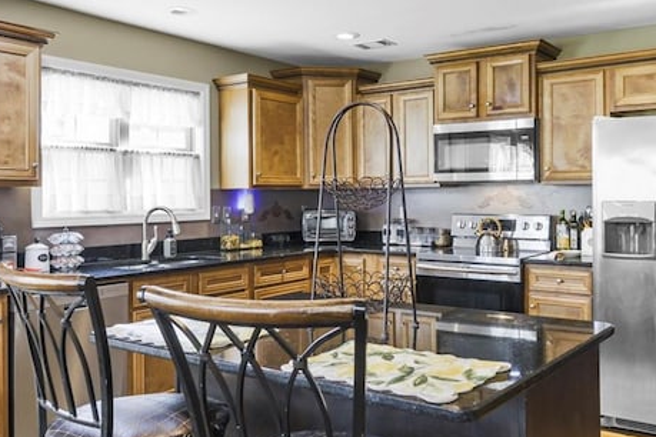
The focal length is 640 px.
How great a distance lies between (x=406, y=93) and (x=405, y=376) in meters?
3.74

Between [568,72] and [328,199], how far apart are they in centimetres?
238

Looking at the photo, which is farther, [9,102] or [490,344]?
[9,102]

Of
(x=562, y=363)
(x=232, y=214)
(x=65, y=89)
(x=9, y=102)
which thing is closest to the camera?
(x=562, y=363)

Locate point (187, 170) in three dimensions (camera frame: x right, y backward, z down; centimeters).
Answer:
(-102, -477, -35)

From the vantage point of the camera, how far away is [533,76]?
13.9ft

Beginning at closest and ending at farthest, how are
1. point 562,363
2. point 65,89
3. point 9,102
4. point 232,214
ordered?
point 562,363, point 9,102, point 65,89, point 232,214

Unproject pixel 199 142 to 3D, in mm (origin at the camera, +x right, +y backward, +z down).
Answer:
(-945, -4825, -566)

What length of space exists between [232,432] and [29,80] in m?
2.22

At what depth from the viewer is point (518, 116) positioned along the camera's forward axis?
170 inches

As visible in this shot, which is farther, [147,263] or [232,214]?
[232,214]

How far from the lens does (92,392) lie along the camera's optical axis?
1697mm

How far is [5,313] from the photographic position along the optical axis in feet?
10.1

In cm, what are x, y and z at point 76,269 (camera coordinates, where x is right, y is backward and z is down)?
(-143, -380, 29)

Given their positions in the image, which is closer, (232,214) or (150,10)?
(150,10)

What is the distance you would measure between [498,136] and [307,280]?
1.75 m

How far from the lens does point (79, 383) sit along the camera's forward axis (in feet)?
10.8

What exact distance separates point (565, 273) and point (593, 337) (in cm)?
205

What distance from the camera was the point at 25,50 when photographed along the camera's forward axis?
3.39 metres

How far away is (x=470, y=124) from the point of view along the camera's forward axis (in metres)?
4.50

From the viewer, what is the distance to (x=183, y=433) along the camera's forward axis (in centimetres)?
173

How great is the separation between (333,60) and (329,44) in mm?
551

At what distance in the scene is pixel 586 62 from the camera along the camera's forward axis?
13.2ft
